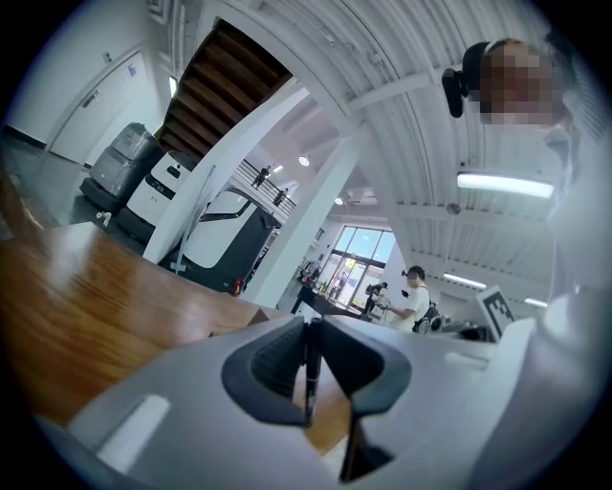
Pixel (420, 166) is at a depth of 58.1 in.
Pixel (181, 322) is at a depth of 9.5 in.
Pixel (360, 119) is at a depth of 53.9 in.
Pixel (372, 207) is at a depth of 252.0 in.
